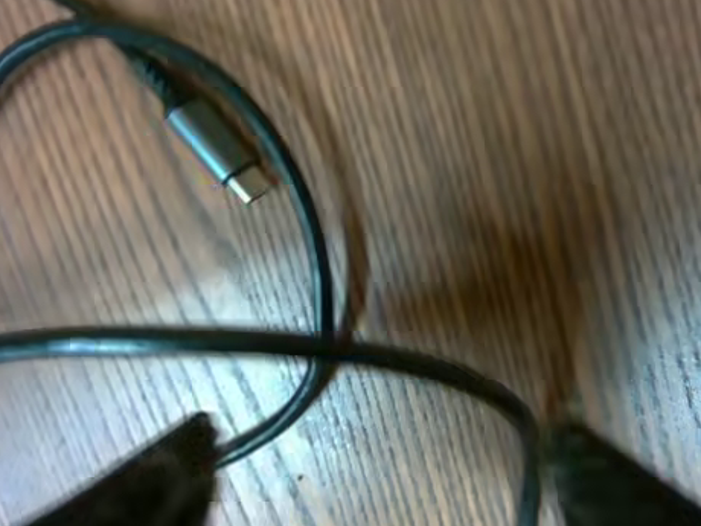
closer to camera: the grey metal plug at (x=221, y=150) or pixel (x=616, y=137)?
Pixel (x=616, y=137).
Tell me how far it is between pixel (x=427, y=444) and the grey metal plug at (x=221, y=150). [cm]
8.9 cm.
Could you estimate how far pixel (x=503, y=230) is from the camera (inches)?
4.3 in.
